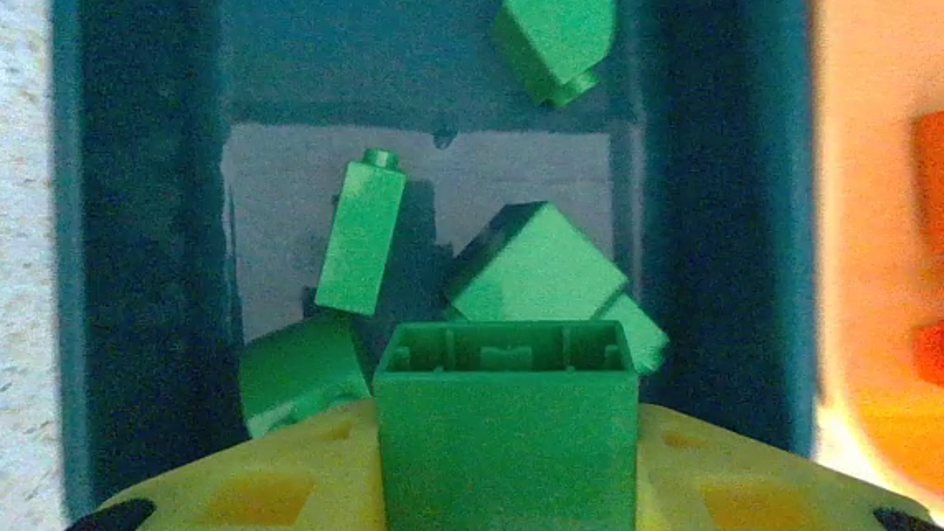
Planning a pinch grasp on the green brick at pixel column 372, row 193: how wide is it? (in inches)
about 0.6 inches
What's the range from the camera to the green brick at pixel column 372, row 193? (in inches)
about 6.5 inches
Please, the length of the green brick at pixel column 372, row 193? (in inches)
about 1.7 inches
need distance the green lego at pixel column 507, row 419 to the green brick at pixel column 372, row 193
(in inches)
about 4.0 inches
